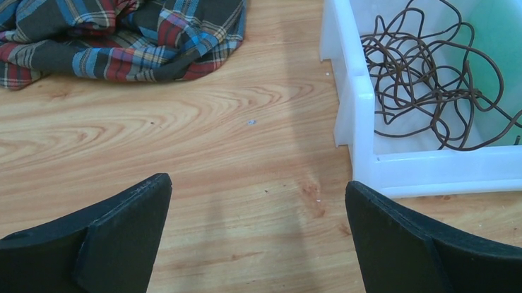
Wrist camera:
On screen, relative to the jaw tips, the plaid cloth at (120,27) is higher.
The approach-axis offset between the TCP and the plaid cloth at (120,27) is 0.20 m.
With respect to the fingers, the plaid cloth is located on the left.
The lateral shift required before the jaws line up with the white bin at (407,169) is 0.09 m to the right.
